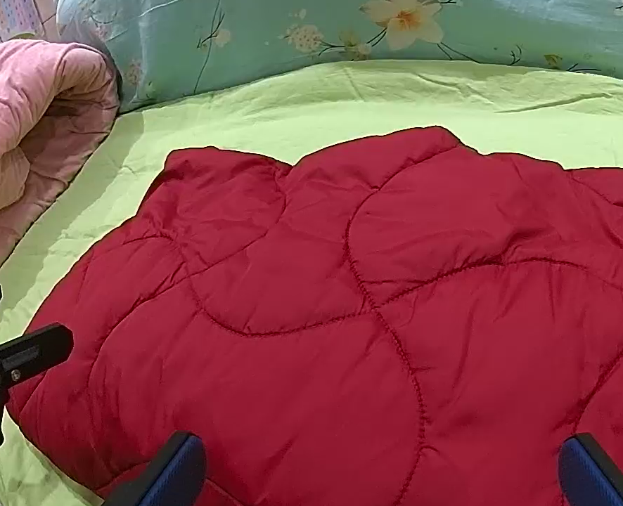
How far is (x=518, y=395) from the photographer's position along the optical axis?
0.497 feet

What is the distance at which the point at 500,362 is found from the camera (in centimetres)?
16.3

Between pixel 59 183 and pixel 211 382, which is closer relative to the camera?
pixel 211 382

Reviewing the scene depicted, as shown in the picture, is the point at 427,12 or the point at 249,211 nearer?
the point at 249,211

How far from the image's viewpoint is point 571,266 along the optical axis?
19.4cm

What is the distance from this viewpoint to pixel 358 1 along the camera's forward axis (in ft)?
1.696

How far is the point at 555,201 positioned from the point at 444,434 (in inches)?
6.57

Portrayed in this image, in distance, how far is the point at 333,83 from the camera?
589mm

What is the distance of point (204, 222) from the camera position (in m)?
0.305

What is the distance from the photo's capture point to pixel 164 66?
68.4cm

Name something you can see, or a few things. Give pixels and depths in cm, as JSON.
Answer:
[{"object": "red jacket", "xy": [405, 349], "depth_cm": 17.8}]

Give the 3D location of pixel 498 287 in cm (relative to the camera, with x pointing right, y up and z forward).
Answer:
(8.7, -1.5, 19.1)

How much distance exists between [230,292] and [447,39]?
1.537 ft

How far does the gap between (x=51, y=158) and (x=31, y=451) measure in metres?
0.557

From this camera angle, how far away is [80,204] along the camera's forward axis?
0.635 metres

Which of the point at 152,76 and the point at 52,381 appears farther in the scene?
the point at 152,76

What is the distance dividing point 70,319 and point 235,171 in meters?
0.171

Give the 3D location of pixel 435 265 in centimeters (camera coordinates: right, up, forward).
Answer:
(6.2, -0.6, 21.1)
